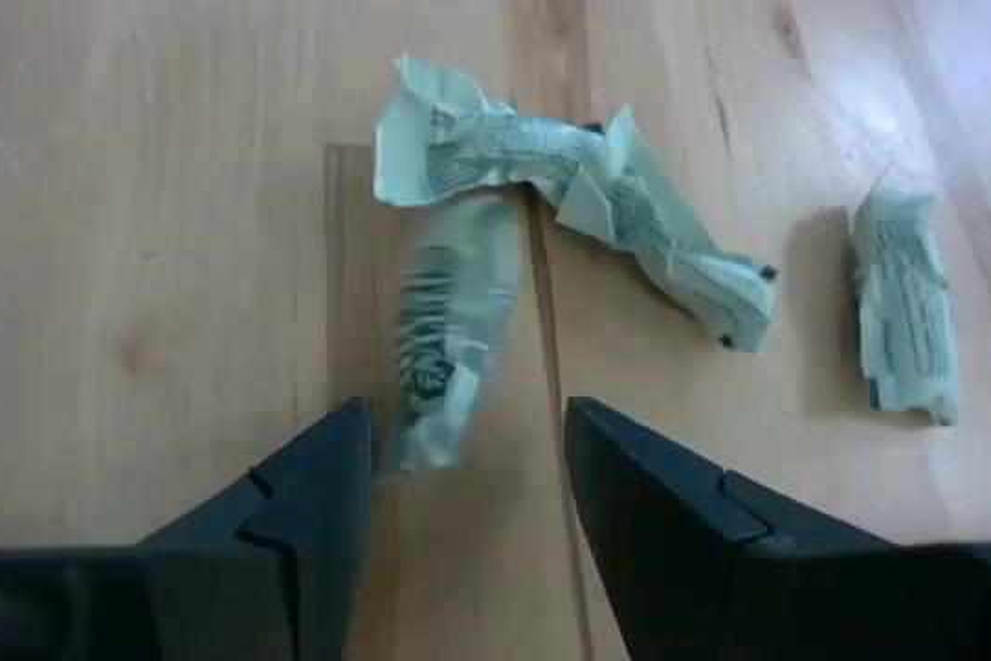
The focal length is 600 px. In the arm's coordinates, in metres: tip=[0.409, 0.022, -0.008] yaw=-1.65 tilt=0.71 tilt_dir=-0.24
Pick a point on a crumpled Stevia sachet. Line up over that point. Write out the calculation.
Crumpled Stevia sachet: at (439, 349)
Where the gripper would land: (480, 430)
Gap right in the picture ≈ -0.009 m
Gap up in the picture ≈ 0.012 m
Picture right, in the arm's axes = (cos(yaw), sin(yaw)) = (cos(-1.65), sin(-1.65)) = (-0.079, -0.997)
Picture up, in the arm's axes = (-sin(yaw), cos(yaw)) = (0.997, -0.079)
Move = gap right * picture right + gap up * picture up = -0.009 * (-0.079, -0.997) + 0.012 * (0.997, -0.079) = (0.013, 0.008) m
Target = tip + move = (0.409, 0.022) + (0.013, 0.008) = (0.422, 0.030) m
Length of the move = sqrt(0.013^2 + 0.008^2) = 0.015 m
Lined up already (within 0.02 m)? 0.015 < 0.02, so yes
